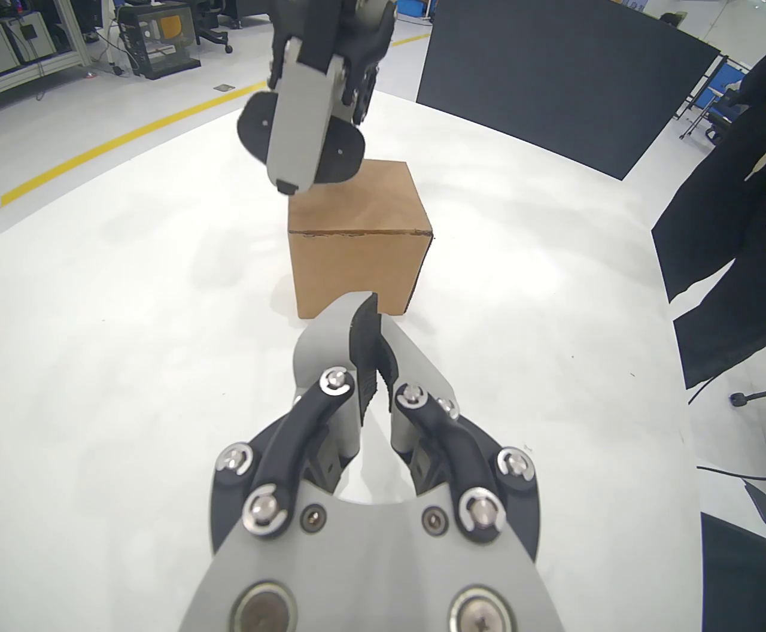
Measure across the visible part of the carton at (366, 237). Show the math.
True size ~ 8.2 cm
Edges: (288, 240), (432, 235)
Size in the image = sqrt((432 - 288)**2 + (240 - 235)**2) = 144 px
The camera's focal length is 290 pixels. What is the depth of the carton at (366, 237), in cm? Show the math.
Distance = focal length * true size / size in the image = 290 * 8.2 / 144 = 16.5 cm
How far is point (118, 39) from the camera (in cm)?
178.9
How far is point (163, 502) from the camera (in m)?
0.141
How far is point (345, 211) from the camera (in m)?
0.166
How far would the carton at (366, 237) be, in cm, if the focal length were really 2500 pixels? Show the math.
Distance = focal length * true size / size in the image = 2500 * 8.2 / 144 = 142.4 cm
